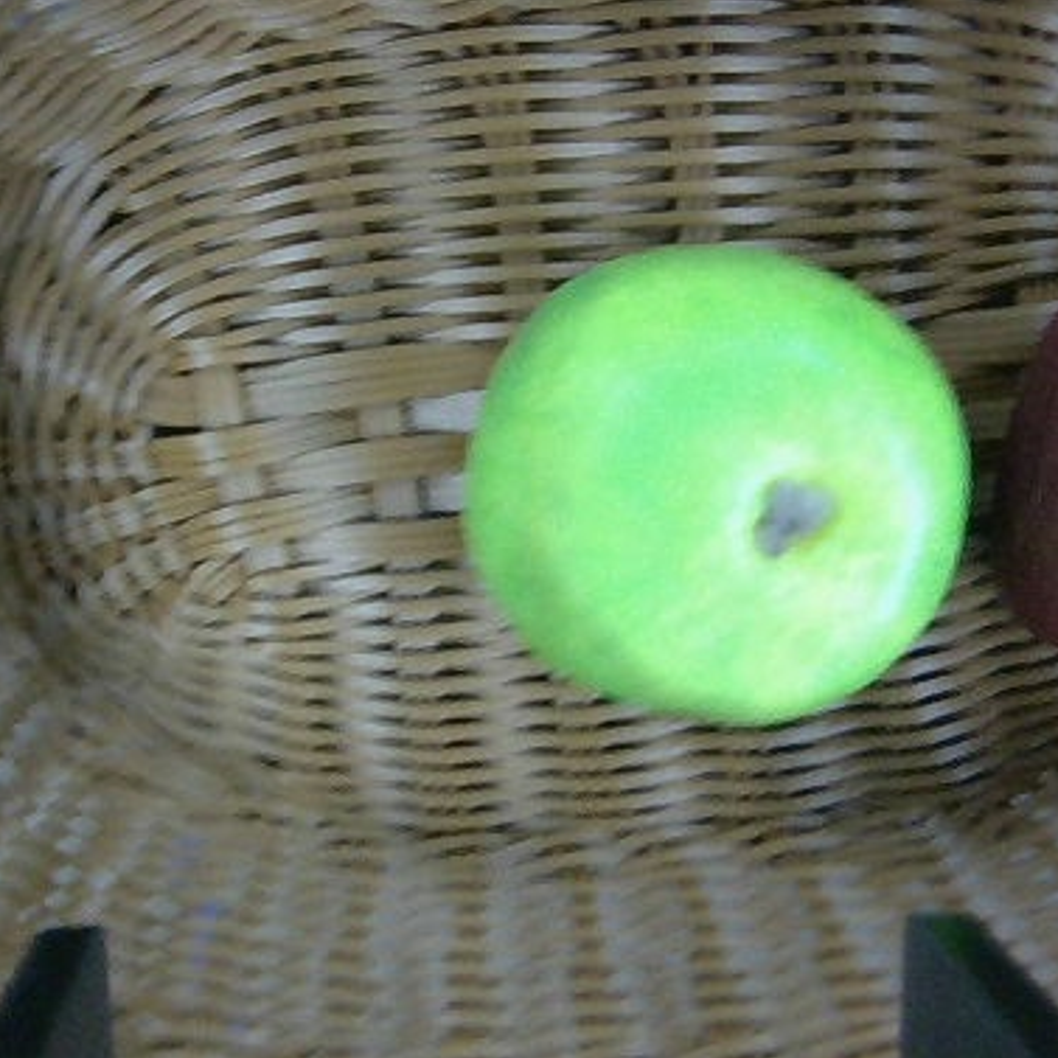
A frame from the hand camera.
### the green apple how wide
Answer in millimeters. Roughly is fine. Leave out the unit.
75

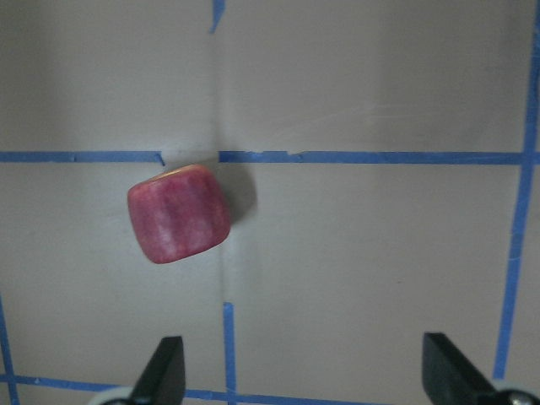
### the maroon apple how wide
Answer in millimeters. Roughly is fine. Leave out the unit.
71

